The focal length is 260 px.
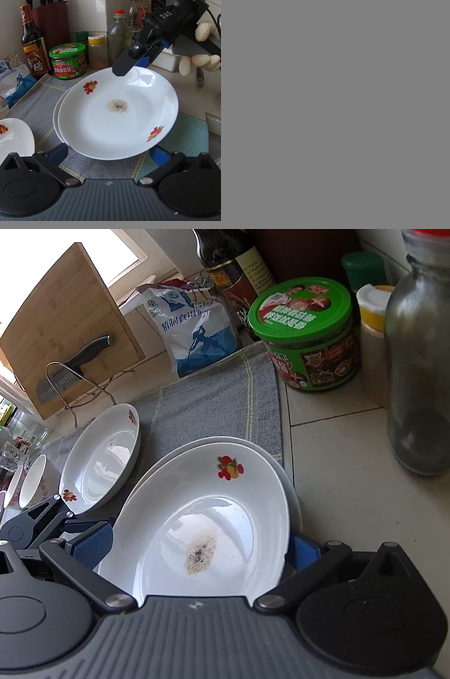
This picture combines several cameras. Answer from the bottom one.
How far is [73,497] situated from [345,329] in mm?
407

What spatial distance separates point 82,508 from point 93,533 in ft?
0.791

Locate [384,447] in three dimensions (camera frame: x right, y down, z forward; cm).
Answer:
(13.4, -0.7, 18.5)

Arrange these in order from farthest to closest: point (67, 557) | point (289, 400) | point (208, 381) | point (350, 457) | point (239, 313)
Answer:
1. point (208, 381)
2. point (239, 313)
3. point (289, 400)
4. point (350, 457)
5. point (67, 557)

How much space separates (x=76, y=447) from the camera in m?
0.386

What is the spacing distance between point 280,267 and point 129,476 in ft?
1.042

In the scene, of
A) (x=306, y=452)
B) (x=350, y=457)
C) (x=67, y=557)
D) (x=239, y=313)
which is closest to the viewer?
(x=67, y=557)

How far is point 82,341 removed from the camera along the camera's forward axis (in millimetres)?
371

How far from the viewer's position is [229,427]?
0.907ft

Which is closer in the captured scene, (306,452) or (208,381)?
(306,452)

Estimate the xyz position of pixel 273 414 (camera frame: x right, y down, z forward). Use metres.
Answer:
(0.050, -0.040, 0.257)

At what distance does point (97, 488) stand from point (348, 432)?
0.331 meters

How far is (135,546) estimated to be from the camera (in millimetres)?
201

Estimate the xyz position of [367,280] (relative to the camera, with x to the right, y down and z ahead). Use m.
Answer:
(0.126, -0.147, 0.157)

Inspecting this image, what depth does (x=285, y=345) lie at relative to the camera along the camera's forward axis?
0.208m

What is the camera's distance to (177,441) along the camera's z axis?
30.8 cm

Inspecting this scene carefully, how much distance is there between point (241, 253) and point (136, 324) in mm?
286

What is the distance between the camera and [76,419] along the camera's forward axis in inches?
21.06

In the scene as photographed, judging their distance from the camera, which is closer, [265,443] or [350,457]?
[350,457]

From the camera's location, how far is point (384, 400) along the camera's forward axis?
0.195 meters

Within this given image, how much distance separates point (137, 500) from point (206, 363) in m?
0.214

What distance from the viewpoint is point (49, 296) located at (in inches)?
12.66

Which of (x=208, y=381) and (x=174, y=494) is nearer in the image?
(x=174, y=494)
